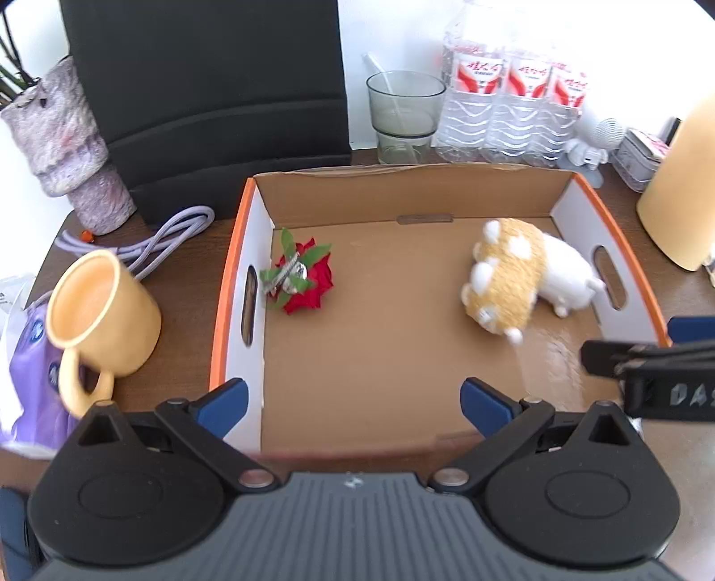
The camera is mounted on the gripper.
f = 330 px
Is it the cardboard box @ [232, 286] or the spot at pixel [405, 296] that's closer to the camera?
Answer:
the cardboard box @ [232, 286]
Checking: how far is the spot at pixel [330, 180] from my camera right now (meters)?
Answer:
0.286 m
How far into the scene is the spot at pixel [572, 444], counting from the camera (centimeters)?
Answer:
6.2 cm
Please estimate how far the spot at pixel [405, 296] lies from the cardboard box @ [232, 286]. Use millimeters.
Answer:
144 mm
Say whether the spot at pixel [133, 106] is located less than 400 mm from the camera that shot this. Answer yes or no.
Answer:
yes
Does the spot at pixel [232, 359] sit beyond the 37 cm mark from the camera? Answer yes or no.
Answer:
no
